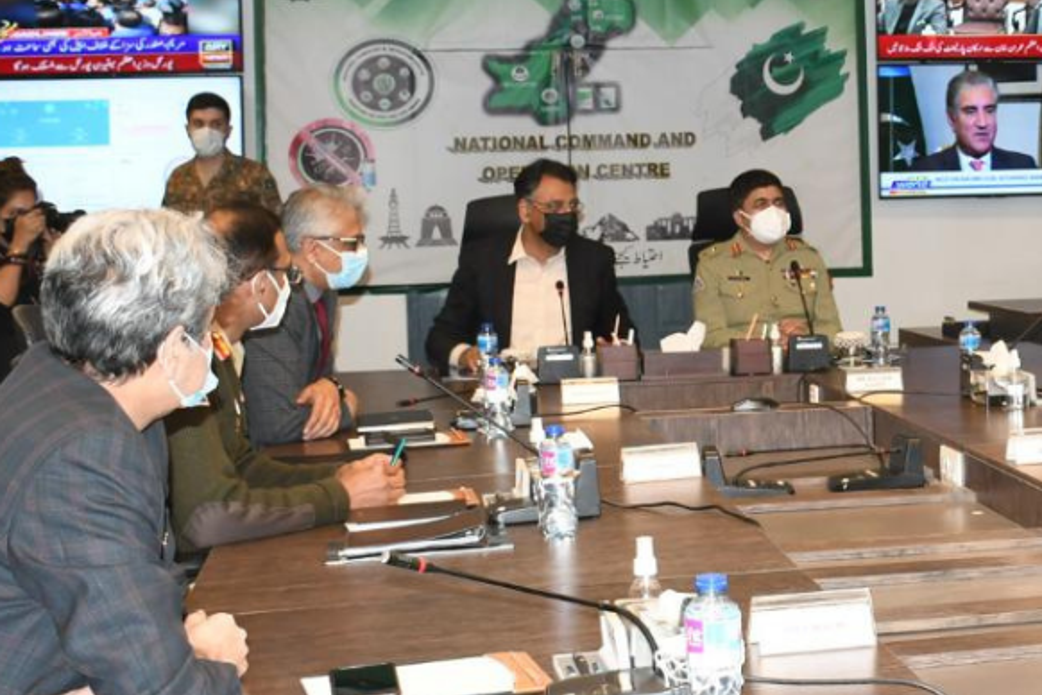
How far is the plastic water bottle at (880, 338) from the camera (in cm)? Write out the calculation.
Endpoints: (880, 304), (880, 365)
True span ≈ 18.8 cm
Span in the image = 365 - 304 = 61 px
Focal length ≈ 1620 px
Distance = focal length · true span / span in the image = 1620 · 18.8 / 61 = 499.3 cm
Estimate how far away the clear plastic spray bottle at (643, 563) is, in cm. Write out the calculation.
Endpoints: (650, 535), (643, 600)
True span ≈ 8.2 cm
Span in the image = √((650 - 643)² + (600 - 535)²) = 65 px
Distance = focal length · true span / span in the image = 1620 · 8.2 / 65 = 204.4 cm
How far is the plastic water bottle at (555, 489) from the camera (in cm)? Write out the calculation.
Endpoints: (554, 424), (559, 540)
True span ≈ 18.6 cm
Span in the image = √((559 - 554)² + (540 - 424)²) = 116 px
Distance = focal length · true span / span in the image = 1620 · 18.6 / 116 = 259.8 cm
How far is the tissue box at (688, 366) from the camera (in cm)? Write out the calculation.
Endpoints: (642, 365), (722, 362)
True span ≈ 24.0 cm
Span in the image = √((722 - 642)² + (365 - 362)²) = 80 px
Distance = focal length · true span / span in the image = 1620 · 24.0 / 80 = 486.0 cm
